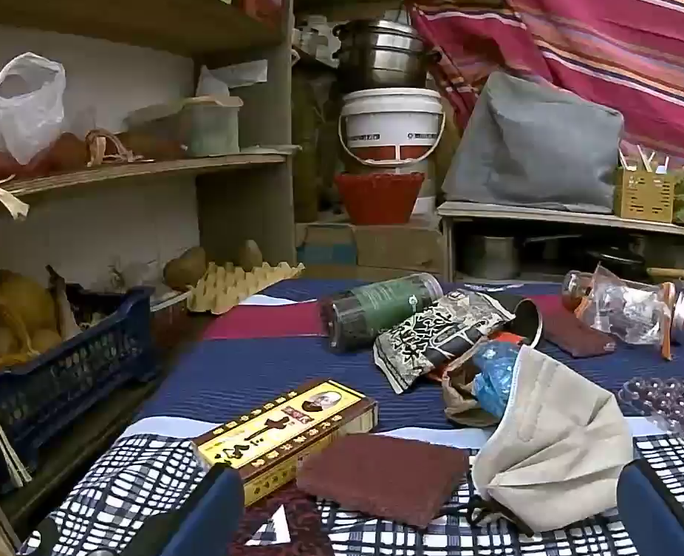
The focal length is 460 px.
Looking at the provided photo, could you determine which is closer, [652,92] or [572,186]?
[572,186]

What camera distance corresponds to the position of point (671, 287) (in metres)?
0.381

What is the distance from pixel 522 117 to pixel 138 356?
103.3 centimetres

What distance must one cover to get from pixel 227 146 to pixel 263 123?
0.170 m

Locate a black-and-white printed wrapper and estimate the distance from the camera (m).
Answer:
(436, 335), 0.368 m

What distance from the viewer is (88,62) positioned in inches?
26.97

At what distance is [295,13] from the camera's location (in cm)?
138.8

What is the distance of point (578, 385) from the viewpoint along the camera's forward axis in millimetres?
206

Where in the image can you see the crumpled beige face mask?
[558, 453]

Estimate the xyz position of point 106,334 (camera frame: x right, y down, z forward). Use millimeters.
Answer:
(-305, 61, 528)

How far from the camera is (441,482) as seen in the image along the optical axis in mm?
219

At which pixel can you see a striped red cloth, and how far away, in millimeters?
(635,39), 1123 millimeters

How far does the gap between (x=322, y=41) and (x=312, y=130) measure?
1.316 feet

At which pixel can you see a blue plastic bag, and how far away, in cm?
[498, 372], 26.6 cm

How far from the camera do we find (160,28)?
2.447ft

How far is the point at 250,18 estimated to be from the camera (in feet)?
2.610

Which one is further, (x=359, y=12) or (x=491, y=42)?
(x=359, y=12)

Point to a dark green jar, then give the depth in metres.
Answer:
(377,309), 0.438 metres

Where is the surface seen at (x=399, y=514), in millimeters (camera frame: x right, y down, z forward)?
(26, 117, 204)

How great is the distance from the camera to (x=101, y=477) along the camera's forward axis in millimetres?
254

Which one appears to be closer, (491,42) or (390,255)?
(390,255)

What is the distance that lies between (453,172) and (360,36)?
49.5cm
